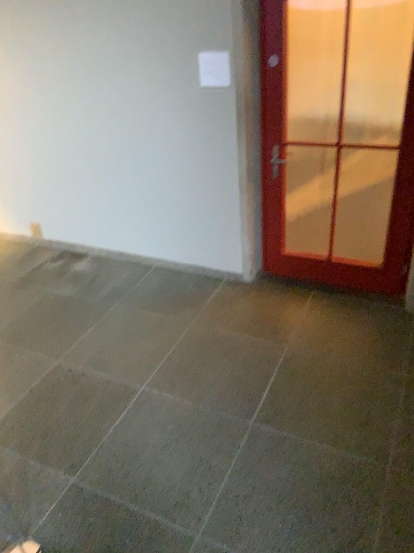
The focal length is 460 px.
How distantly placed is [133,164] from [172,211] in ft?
1.61

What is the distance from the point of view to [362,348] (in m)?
2.99

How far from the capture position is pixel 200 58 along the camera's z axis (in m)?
3.01

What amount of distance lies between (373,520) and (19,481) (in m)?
1.74

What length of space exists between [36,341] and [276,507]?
2.04 metres

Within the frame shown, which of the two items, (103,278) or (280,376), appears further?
(103,278)

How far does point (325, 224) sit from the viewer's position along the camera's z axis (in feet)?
11.4

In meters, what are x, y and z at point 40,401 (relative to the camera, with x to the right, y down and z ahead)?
(-1.01, 0.80, 2.82)

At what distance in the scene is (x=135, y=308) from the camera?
3.57 meters

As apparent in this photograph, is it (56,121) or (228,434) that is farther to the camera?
(56,121)

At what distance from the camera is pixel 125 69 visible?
3311 mm

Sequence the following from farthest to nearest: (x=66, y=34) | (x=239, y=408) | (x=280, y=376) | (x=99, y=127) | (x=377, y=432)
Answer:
(x=99, y=127) > (x=66, y=34) > (x=280, y=376) > (x=239, y=408) > (x=377, y=432)

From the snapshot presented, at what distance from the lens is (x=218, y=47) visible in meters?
2.94

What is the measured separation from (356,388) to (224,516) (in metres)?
1.09

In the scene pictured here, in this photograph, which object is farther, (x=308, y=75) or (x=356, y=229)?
(x=356, y=229)

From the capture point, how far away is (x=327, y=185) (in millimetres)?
3291

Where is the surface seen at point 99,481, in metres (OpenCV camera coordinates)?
(-0.54, 1.07, 2.33)

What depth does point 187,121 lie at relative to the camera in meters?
3.31

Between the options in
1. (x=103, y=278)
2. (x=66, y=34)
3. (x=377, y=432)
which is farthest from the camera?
(x=103, y=278)

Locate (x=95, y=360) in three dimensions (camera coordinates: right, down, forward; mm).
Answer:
(-749, 607, 3100)

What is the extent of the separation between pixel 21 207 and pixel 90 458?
116 inches

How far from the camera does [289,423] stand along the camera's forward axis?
2.55 metres

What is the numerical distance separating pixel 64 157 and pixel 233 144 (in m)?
1.61
